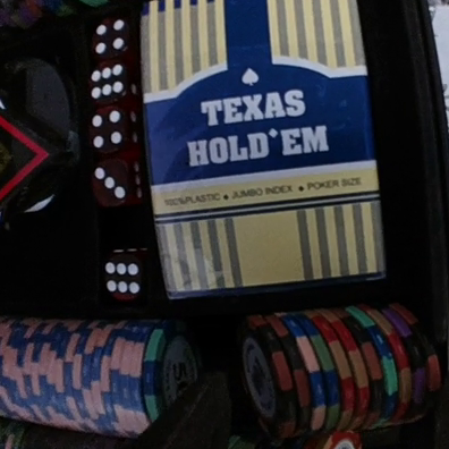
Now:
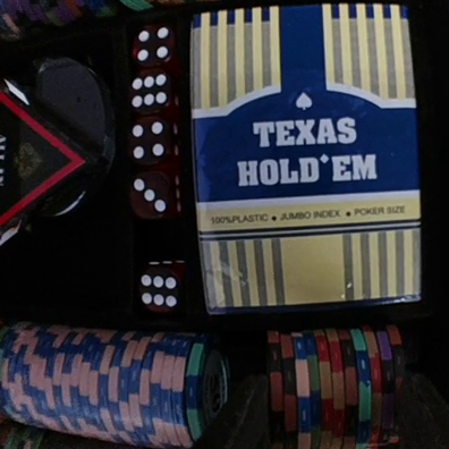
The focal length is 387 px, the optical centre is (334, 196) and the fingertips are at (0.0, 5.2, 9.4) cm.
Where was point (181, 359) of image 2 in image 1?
[140, 345]
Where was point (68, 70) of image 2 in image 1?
[36, 70]
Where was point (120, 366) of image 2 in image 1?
[83, 354]
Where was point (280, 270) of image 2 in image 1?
[235, 250]
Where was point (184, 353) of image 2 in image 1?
[143, 338]
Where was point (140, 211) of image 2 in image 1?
[102, 199]
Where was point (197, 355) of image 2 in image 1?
[156, 340]
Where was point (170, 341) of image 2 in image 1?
[131, 328]
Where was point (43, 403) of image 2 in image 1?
[16, 393]
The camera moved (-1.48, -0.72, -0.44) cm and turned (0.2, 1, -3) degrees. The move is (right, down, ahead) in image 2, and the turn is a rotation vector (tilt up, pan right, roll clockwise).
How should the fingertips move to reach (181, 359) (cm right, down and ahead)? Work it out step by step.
In image 1: (140, 345)
Lens distortion: too large to triangulate
Depth by eye ≈ 9.7 cm
Right of the camera ≈ -4.3 cm
Down from the camera ≈ 4.6 cm
From the fingertips = (right, down, depth) − fingertips = (-4.3, 4.6, 9.7) − (0.0, 5.2, 9.4) = (-4.3, -0.6, 0.3) cm
Is that point where the fingertips would close? maybe
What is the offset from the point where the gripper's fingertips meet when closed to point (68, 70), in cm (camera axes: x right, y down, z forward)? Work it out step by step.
In image 1: (36, 70)
Lens distortion: too large to triangulate
Depth by eye ≈ 11.2 cm
Right of the camera ≈ -9.6 cm
Down from the camera ≈ -4.5 cm
From the fingertips = (right, down, depth) − fingertips = (-9.6, -4.5, 11.2) − (0.0, 5.2, 9.4) = (-9.6, -9.7, 1.8) cm
Is that point where the fingertips would close? no
